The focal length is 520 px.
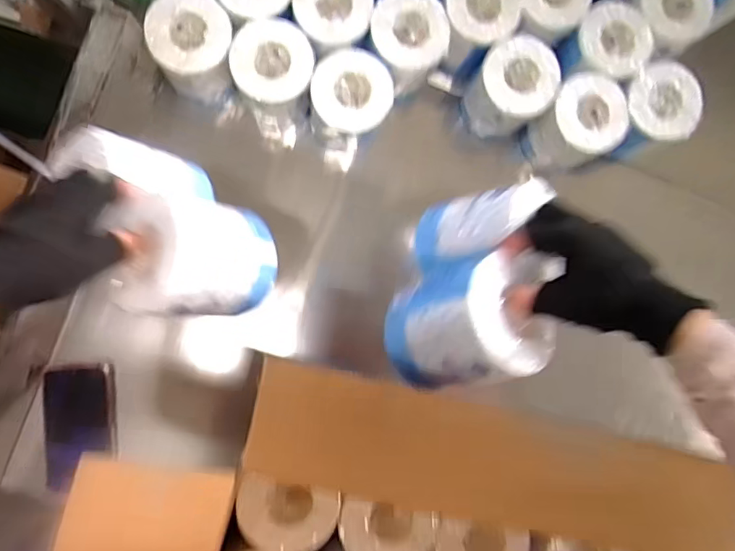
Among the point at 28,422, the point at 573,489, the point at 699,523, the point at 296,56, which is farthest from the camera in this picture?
the point at 28,422

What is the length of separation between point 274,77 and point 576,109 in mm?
364

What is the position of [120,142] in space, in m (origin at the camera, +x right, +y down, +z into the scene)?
(-0.205, -0.110, 0.432)

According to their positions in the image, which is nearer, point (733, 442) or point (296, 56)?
point (733, 442)

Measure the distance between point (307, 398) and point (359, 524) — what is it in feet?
0.540

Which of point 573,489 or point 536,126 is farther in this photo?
point 536,126

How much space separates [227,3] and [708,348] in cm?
58.5

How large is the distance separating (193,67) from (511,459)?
544 millimetres

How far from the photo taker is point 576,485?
46.6 centimetres

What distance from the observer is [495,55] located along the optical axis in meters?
0.620

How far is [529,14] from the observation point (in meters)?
0.626

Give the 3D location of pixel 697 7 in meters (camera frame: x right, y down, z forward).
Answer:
(0.414, -0.336, 0.652)

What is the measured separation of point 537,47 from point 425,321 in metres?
0.419

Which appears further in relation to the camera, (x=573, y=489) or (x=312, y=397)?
(x=312, y=397)

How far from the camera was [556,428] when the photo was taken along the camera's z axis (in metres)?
0.478

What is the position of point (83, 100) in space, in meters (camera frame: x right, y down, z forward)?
(-0.292, -0.180, 0.534)

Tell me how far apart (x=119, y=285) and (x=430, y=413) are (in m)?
0.335

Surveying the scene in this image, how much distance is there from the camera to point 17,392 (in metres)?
0.610

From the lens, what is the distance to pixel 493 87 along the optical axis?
0.621 m

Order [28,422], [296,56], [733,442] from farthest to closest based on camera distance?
[28,422] > [296,56] > [733,442]

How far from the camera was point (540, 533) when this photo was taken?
50.5 centimetres

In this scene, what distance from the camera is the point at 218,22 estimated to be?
1.950 ft

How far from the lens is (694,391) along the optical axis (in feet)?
1.110
